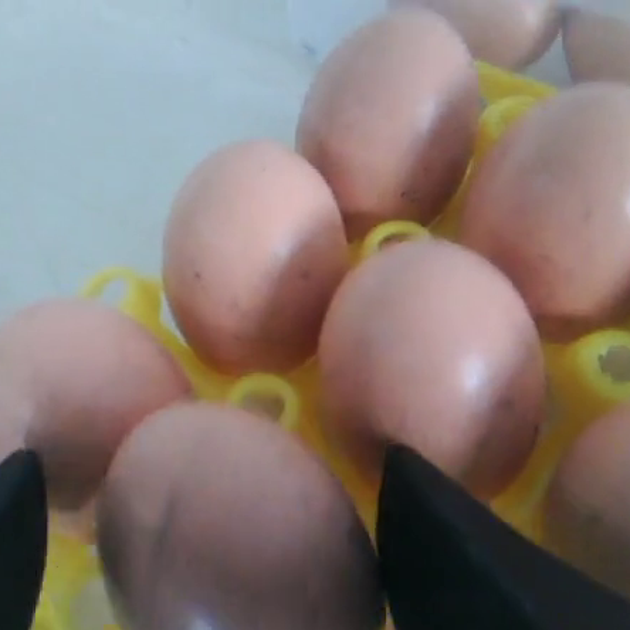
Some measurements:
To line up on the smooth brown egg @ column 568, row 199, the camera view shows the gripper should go up.
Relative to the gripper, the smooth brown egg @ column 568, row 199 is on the right.
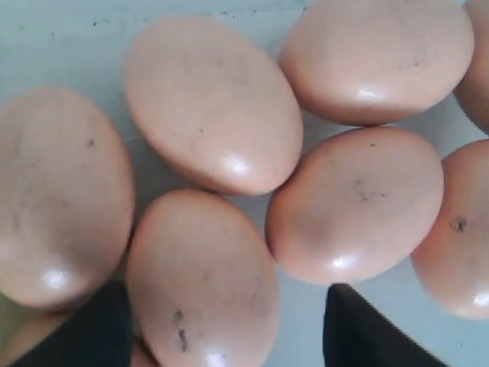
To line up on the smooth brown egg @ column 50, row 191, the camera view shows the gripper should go up.
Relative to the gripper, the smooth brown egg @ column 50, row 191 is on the left.
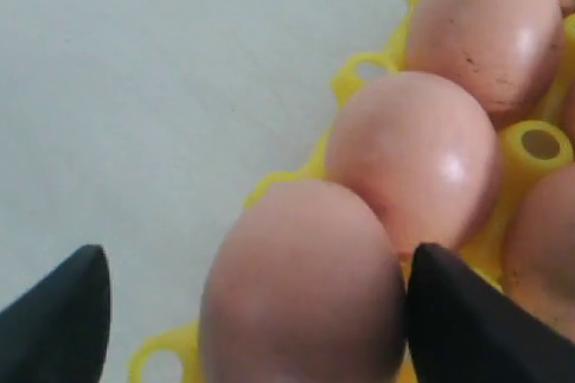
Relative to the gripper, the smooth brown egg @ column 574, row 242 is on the right.
